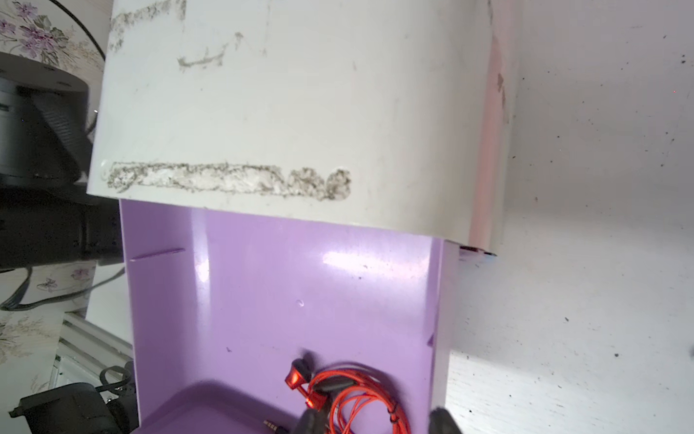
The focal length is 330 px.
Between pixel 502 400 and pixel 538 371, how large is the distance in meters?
0.04

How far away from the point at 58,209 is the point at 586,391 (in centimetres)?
40.6

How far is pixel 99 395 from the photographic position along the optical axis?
380mm

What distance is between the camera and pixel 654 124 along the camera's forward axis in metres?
0.24

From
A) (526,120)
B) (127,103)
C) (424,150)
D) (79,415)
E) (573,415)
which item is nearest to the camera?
(424,150)

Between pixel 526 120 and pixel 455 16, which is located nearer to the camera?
pixel 455 16

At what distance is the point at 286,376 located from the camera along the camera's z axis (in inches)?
8.60

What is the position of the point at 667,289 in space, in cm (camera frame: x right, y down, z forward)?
(23.6, 5.0, 22.3)

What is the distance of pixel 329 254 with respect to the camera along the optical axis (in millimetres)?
195

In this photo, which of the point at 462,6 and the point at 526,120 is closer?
the point at 462,6

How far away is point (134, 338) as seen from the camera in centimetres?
21.6

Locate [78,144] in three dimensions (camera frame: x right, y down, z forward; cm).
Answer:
(-17.3, -4.3, 22.9)

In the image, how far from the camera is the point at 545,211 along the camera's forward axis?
27.1 centimetres

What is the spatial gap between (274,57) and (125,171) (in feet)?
0.31

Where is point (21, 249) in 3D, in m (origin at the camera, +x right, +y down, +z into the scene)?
(-0.215, 0.021, 0.233)

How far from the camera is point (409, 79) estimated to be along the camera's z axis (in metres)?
0.10

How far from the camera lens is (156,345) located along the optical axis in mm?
228

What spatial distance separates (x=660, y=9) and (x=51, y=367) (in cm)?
93.0

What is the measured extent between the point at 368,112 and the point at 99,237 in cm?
25.6

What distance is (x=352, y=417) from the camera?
0.617 feet

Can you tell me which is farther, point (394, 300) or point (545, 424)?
point (545, 424)

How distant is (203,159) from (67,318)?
2.179 ft

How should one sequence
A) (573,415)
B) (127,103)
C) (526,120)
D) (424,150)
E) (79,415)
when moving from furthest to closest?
(79,415) → (526,120) → (573,415) → (127,103) → (424,150)
